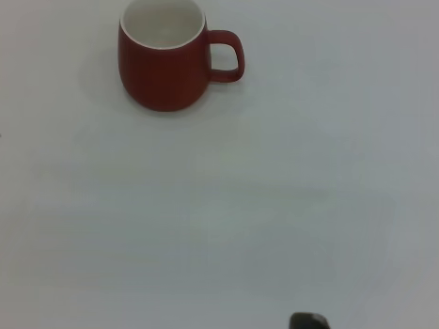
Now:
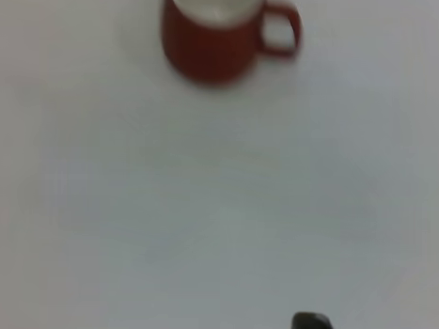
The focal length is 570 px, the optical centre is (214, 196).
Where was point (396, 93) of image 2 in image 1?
[334, 98]
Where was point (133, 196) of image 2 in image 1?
[112, 213]
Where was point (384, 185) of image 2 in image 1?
[337, 174]
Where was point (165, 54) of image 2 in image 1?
[127, 91]
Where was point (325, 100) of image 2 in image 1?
[273, 111]
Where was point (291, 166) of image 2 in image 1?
[252, 169]
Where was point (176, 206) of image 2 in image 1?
[152, 215]
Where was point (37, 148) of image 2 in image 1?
[18, 183]
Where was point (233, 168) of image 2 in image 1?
[200, 177]
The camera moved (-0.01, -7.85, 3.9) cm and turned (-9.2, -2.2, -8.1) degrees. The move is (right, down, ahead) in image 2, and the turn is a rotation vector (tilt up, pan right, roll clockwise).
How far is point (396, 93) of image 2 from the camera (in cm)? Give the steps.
In image 1: (334, 98)
Lens distortion: small
Without the rotation = (334, 98) rotated by (9.2, 2.2, 8.1) degrees = (382, 20)
Parallax in y = 20 - 93 = -73 px
Pixels from centre = 20 - 196 = -176 px
Depth = (focal length × move down - pixels from centre × move ahead) / parallax = (570 × (-7.85) - (-176) × 3.9) / (-73) = (-4474.5 - (-686.4)) / (-73) = -3788.1 / (-73) = 51.9 cm
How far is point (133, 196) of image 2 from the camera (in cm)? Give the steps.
In image 1: (112, 213)
Lens distortion: small
Without the rotation = (112, 213) rotated by (9.2, 2.2, 8.1) degrees = (139, 108)
Parallax in y = 108 - 196 = -88 px
Pixels from centre = 108 - 196 = -88 px
Depth = (focal length × move down - pixels from centre × move ahead) / parallax = (570 × (-7.85) - (-88) × 3.9) / (-88) = (-4474.5 - (-343.2)) / (-88) = -4131.3 / (-88) = 46.9 cm
